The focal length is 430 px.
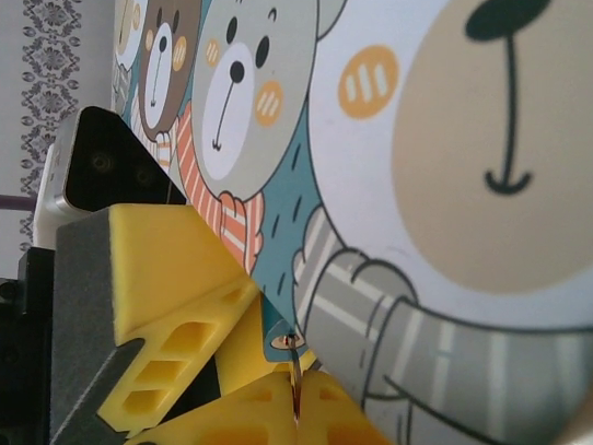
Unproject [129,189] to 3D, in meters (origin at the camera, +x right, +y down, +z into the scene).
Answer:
(-0.066, -0.013, 0.170)

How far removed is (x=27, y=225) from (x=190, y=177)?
630mm

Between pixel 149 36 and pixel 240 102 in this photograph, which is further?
pixel 149 36

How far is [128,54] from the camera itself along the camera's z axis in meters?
0.141

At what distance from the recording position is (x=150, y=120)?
12.0cm

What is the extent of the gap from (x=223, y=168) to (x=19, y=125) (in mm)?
639

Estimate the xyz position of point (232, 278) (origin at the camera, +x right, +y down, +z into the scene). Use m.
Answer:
(-0.014, 0.012, 0.094)

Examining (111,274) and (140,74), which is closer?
(111,274)

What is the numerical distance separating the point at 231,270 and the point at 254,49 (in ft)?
0.149

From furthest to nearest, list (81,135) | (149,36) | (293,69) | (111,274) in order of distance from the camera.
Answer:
1. (81,135)
2. (149,36)
3. (111,274)
4. (293,69)

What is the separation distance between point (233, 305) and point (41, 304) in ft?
0.240

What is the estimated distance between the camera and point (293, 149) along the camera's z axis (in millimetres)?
68

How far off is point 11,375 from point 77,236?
0.159 ft

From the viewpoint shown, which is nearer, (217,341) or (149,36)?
(217,341)

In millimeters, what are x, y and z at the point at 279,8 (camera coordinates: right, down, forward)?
(-3, -36, 72)

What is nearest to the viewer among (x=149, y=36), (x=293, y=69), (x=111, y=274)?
(x=293, y=69)

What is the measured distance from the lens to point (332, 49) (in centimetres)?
6.2

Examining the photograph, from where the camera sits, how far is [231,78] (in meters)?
0.084

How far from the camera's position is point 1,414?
0.387 feet

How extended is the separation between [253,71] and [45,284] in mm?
103

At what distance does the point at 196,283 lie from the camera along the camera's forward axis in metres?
0.092

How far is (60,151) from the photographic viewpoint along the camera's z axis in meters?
0.162

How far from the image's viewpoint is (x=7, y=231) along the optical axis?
59.6 centimetres
